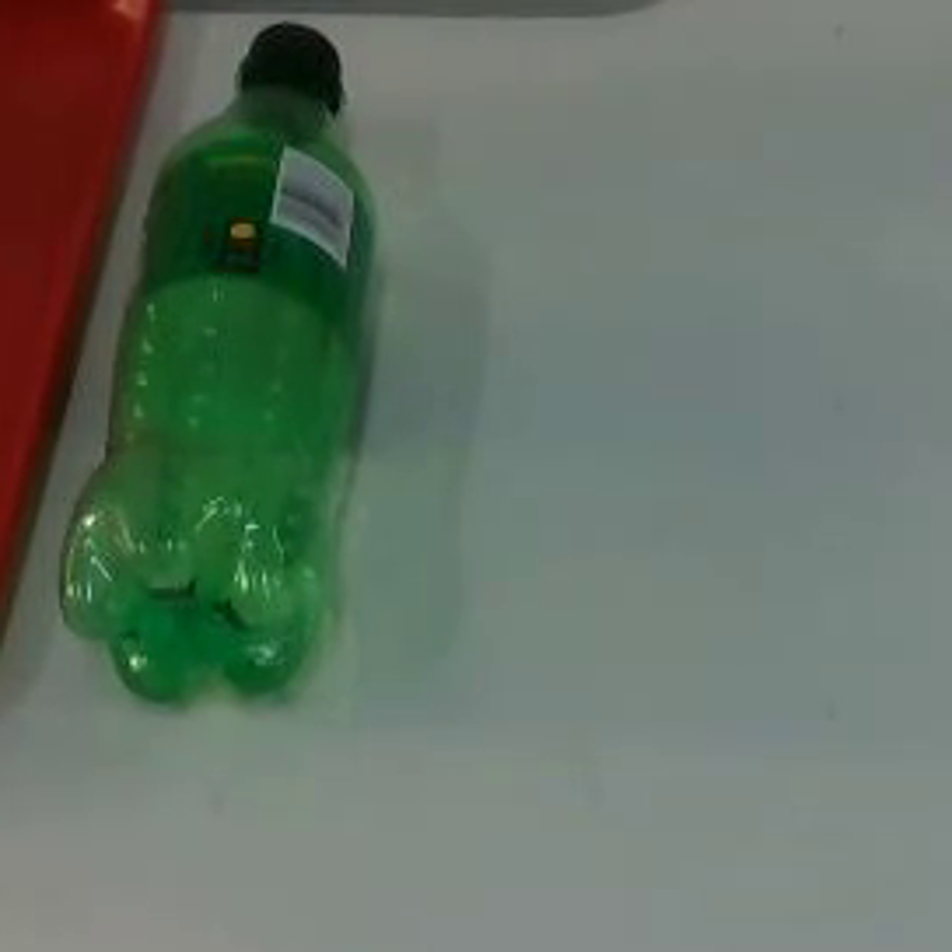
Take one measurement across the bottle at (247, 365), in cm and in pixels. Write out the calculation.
Actual size ≈ 5.9 cm
Edges: (120, 348), (359, 380)
Size in pixels = √((359 − 120)² + (380 − 348)²) = 241 px
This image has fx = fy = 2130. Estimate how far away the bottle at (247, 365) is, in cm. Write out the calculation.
Depth = focal length × actual size / size in pixels = 2130 × 5.9 / 241 = 52.1 cm
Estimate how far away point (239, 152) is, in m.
0.560
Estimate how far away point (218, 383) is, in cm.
51.7
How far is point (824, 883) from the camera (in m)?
0.473
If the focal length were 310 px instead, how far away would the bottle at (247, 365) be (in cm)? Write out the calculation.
Depth = focal length × actual size / size in pixels = 310 × 5.9 / 241 = 7.6 cm
